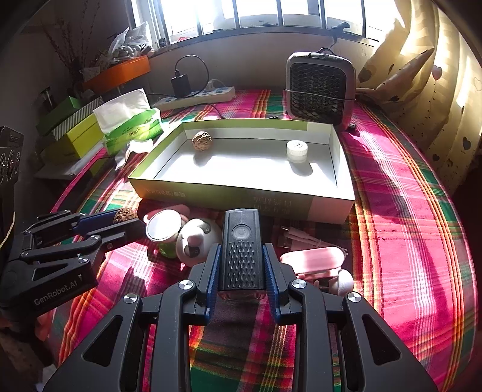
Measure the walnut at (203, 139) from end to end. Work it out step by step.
Physical size ≈ 2.8 cm
Edges: (193, 145), (210, 136)
Apparent size = √((210 - 193)² + (145 - 136)²) = 19 px
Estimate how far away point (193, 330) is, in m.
0.114
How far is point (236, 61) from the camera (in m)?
0.482
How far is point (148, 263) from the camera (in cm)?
15.7
